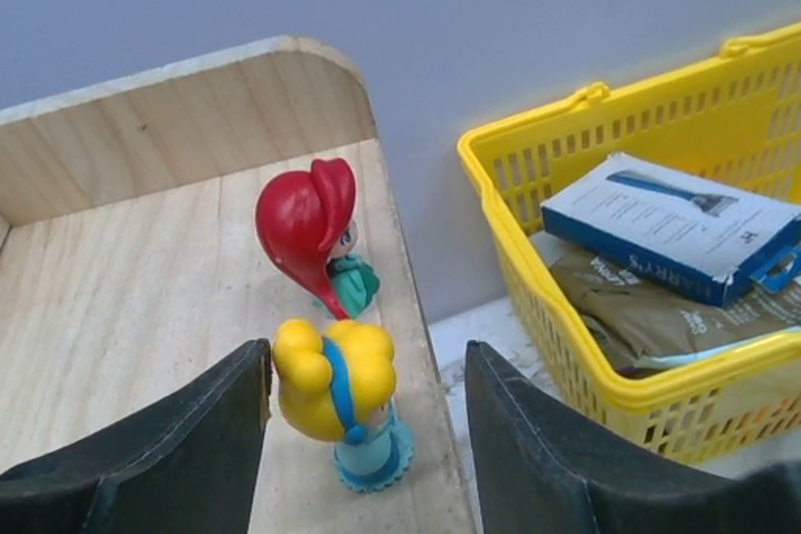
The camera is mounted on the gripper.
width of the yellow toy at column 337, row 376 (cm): 3
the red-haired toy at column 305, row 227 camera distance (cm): 20
